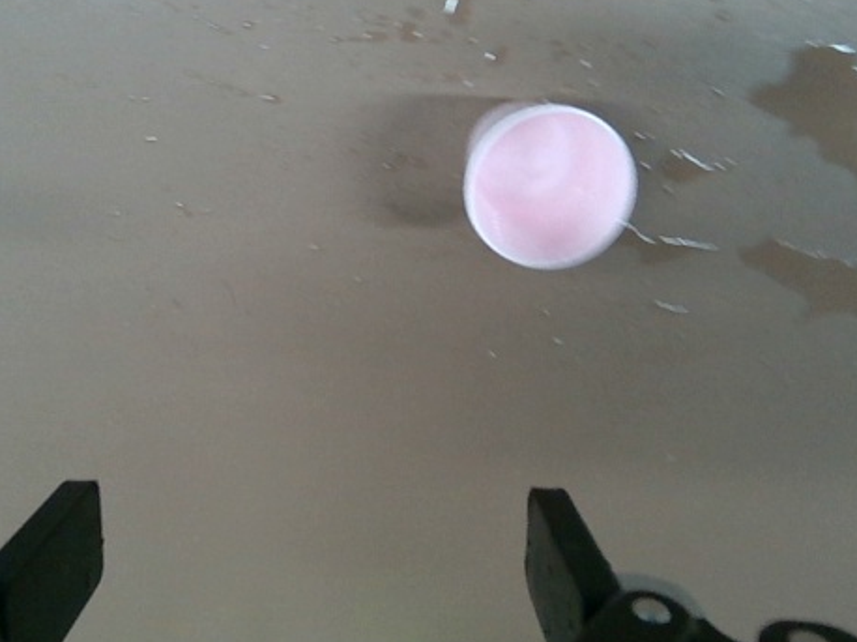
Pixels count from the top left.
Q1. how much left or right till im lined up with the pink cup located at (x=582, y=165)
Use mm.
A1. right 119 millimeters

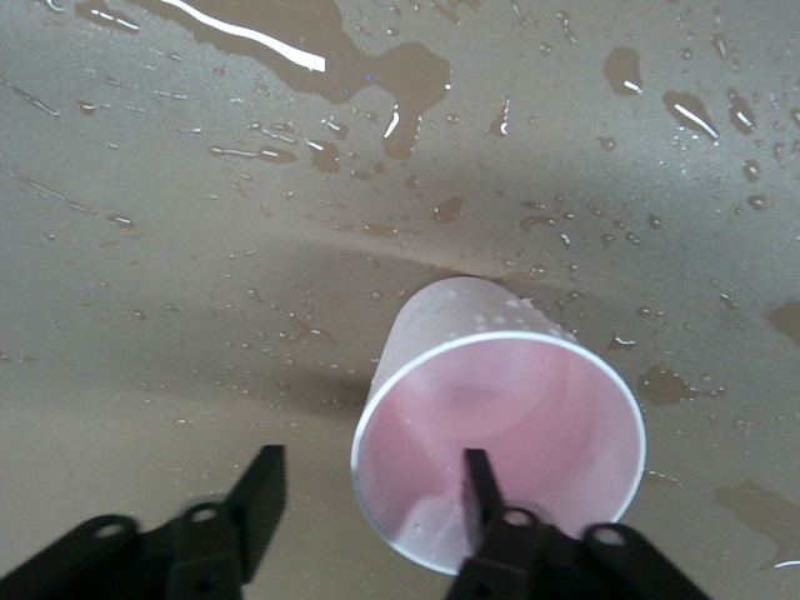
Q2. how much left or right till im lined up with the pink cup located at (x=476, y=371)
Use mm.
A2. right 42 millimeters

